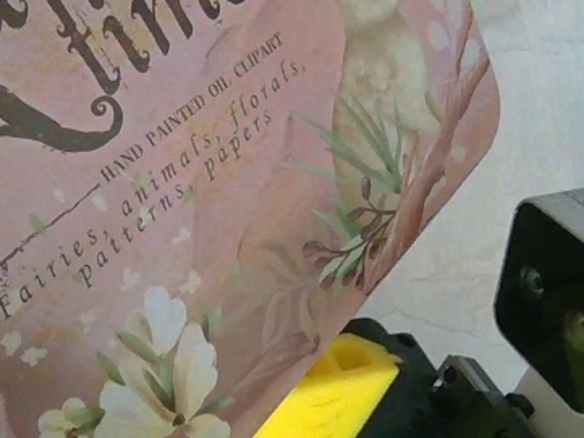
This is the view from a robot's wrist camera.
Prompt: Between the spot at (211, 16) and the spot at (114, 435), what's the distance?
A. 0.140m
B. 0.072m
C. 0.272m
D. 0.037m
Response: B. 0.072m

Prompt: Between the spot at (15, 269) and the spot at (235, 7), what's the distance?
A. 0.032m
B. 0.017m
C. 0.059m
Response: C. 0.059m

Prompt: Between the spot at (151, 138) and the spot at (343, 210), what's the distance?
A. 0.136m
B. 0.046m
C. 0.079m
Response: B. 0.046m

Prompt: What depth does the camera see the spot at (15, 269) at?
A. 0.088m
B. 0.186m
Response: A. 0.088m

Prompt: I want to know how far the spot at (343, 210) is from the camera.
A. 0.263m
B. 1.046m
C. 0.132m
D. 0.525m
Response: C. 0.132m

Prompt: Tell me the distance from the camera to the spot at (211, 16).
A. 0.160m
B. 0.111m
Response: B. 0.111m

Prompt: What distance separates the spot at (552, 60) from the camera?
A. 0.252m
B. 0.175m
C. 0.362m
D. 0.521m
Response: C. 0.362m

